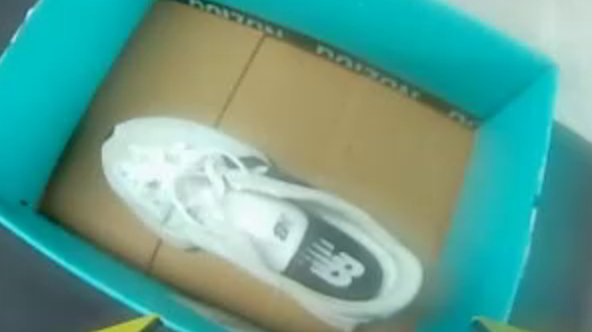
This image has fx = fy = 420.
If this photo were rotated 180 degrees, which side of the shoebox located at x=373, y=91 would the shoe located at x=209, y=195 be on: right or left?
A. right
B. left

A.

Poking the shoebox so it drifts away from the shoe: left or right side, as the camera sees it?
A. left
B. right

A.

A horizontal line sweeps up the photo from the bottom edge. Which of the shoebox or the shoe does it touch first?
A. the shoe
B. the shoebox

A.

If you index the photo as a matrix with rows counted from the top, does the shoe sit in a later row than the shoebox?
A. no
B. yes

B.

